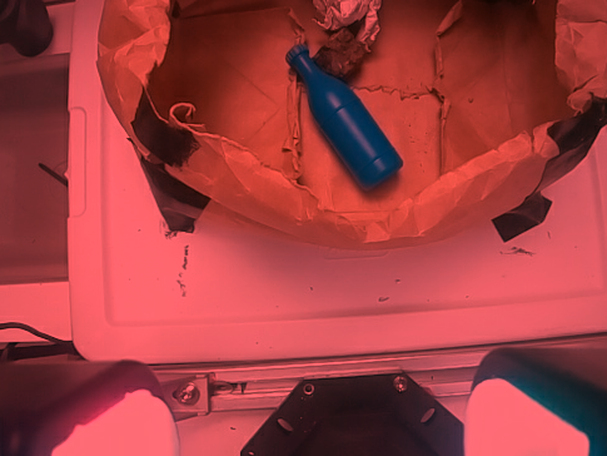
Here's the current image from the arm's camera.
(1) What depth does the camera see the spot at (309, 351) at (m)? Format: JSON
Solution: {"result_m": 0.305}
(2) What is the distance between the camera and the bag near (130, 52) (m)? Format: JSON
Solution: {"result_m": 0.204}
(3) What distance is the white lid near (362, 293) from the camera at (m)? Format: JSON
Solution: {"result_m": 0.307}
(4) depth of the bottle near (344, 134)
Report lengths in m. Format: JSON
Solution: {"result_m": 0.291}
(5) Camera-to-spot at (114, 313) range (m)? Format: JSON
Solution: {"result_m": 0.312}
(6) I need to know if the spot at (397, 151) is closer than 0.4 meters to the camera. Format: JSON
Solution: {"result": true}
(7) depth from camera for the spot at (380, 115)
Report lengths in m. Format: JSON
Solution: {"result_m": 0.311}
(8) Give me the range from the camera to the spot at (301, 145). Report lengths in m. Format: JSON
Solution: {"result_m": 0.307}
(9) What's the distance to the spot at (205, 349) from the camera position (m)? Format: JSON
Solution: {"result_m": 0.307}
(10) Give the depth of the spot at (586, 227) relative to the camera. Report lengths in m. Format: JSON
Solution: {"result_m": 0.308}
